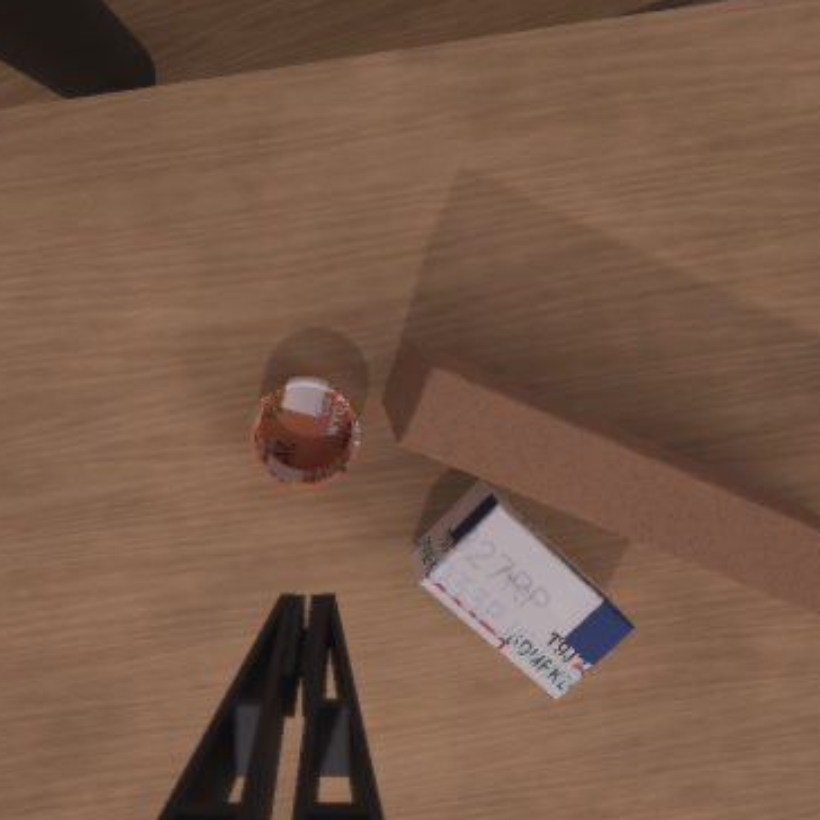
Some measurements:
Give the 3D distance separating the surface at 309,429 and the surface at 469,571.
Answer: 2.7in
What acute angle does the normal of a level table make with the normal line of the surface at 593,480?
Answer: 0 deg
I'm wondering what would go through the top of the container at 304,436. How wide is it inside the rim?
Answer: 1.2in
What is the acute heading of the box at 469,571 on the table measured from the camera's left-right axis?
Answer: 44 deg
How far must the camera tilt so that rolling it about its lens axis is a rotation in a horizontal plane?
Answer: 14 deg
